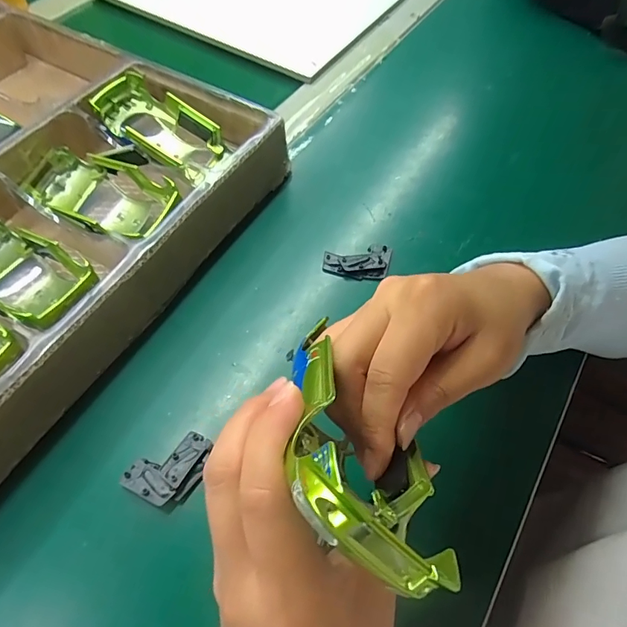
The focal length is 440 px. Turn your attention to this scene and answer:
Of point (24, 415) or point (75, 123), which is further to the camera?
point (75, 123)

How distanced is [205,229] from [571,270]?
236mm

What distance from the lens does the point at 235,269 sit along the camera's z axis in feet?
1.10

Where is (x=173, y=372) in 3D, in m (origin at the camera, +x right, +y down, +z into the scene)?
(-0.095, 0.041, 0.295)

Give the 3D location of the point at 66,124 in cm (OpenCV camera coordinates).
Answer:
(-18.8, -14.2, 34.7)

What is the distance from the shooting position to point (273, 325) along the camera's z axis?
317mm

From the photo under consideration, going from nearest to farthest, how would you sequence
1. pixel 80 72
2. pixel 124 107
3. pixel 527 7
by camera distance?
pixel 124 107
pixel 80 72
pixel 527 7

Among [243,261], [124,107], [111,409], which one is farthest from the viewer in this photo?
[124,107]

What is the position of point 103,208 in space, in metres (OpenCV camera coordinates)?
(-0.169, -0.082, 0.360)

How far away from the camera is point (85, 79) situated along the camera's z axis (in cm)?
44.9

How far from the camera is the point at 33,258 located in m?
0.32

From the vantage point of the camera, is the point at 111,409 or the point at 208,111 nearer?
the point at 111,409

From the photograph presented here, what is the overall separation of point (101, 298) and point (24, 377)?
0.06m

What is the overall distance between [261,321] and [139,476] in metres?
0.13

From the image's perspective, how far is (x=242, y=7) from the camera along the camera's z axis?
2.759ft

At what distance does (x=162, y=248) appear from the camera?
29.1 cm

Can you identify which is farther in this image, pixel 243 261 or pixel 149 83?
pixel 149 83

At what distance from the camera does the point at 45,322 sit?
0.26 m

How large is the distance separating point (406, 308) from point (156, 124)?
0.32m

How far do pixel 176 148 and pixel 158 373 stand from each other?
0.680 feet

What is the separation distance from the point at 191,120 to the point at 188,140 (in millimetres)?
24

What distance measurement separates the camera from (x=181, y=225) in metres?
0.30

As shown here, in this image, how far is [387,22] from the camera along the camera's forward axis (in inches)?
21.80
